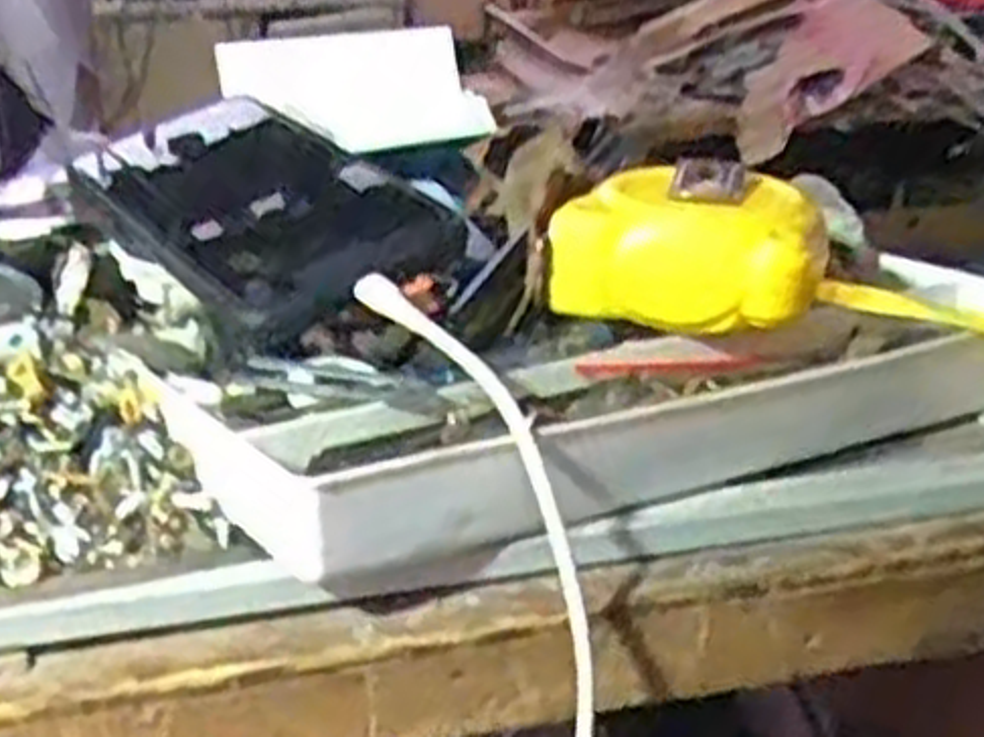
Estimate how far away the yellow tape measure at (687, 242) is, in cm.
43.4
